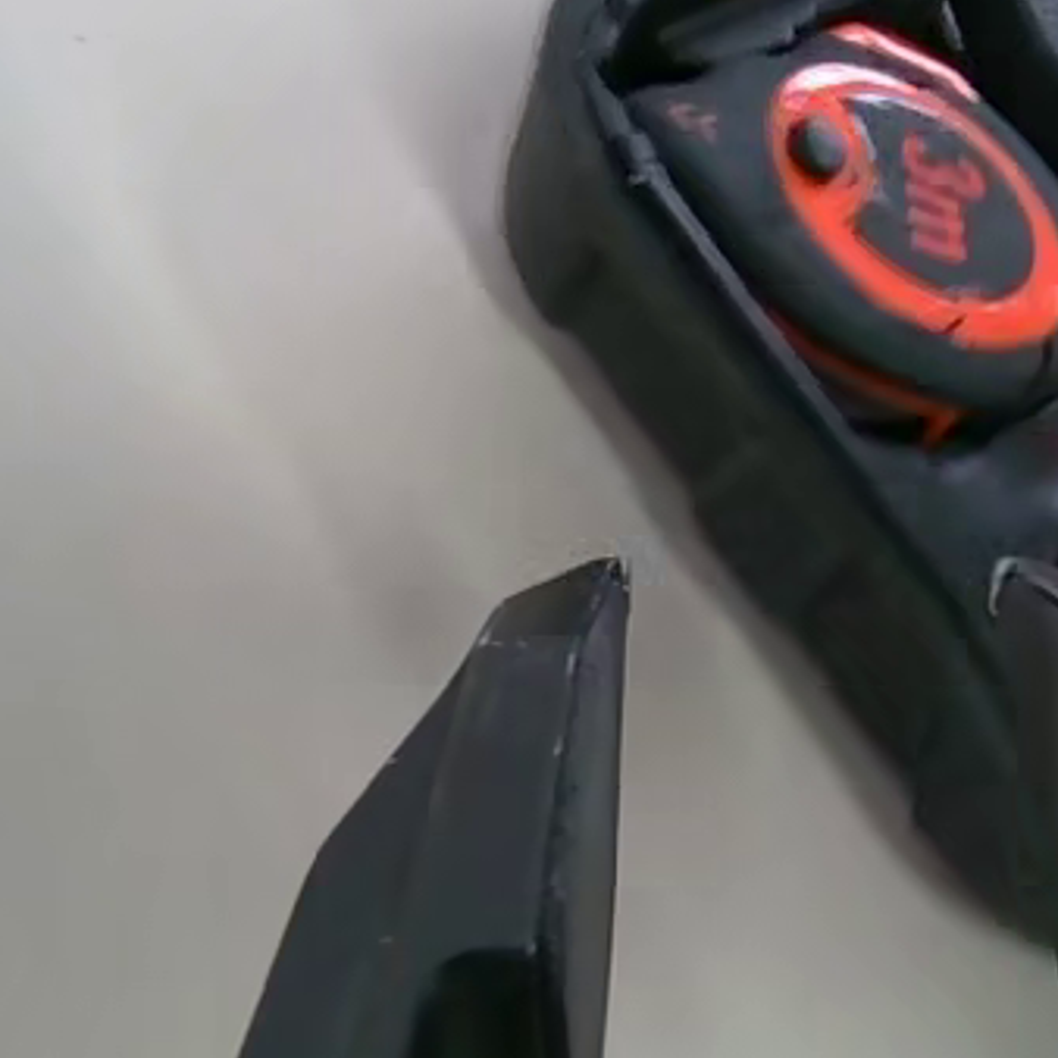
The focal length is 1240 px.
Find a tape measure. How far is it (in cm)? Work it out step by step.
Location: (874, 198)
Edges: (775, 57), (1026, 405)
Apparent size = sqrt((1026 - 775)^2 + (405 - 57)^2) = 429 px
Real size ≈ 5.6 cm
Depth = focal length * real size / apparent size = 1240 * 5.6 / 429 = 16.2 cm
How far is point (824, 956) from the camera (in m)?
0.134
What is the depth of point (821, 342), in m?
0.144
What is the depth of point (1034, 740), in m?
0.100
